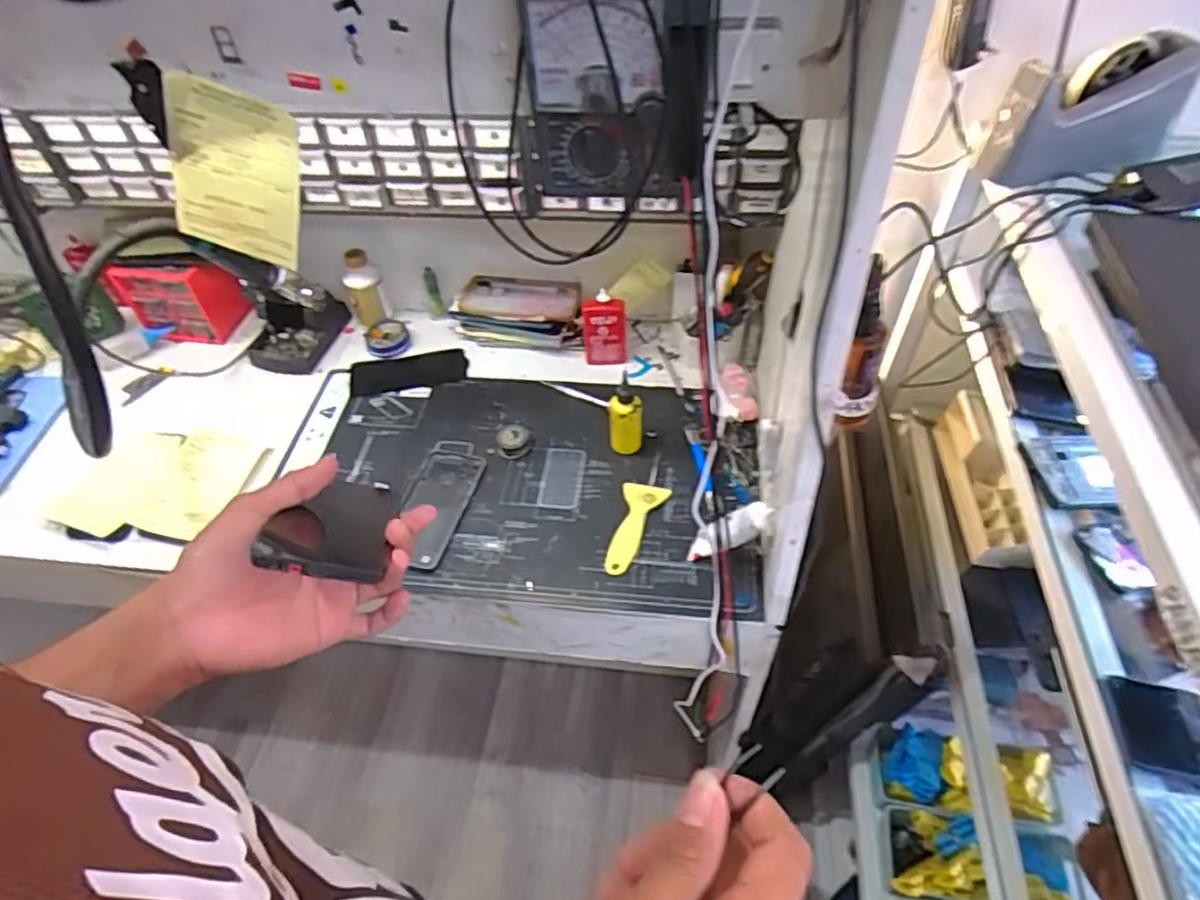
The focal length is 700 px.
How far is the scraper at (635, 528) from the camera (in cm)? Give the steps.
Endpoints: (641, 484), (619, 576)
Physical size ≈ 10.8 cm
Size in the image = √((641 - 619)² + (576 - 484)²) = 95 px
Depth = focal length · physical size / size in the image = 700 · 10.8 / 95 = 79.6 cm
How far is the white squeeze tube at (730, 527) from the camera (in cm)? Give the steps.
Endpoints: (687, 556), (773, 511)
Physical size ≈ 10.2 cm
Size in the image = √((773 - 687)² + (556 - 511)²) = 97 px
Depth = focal length · physical size / size in the image = 700 · 10.2 / 97 = 73.6 cm
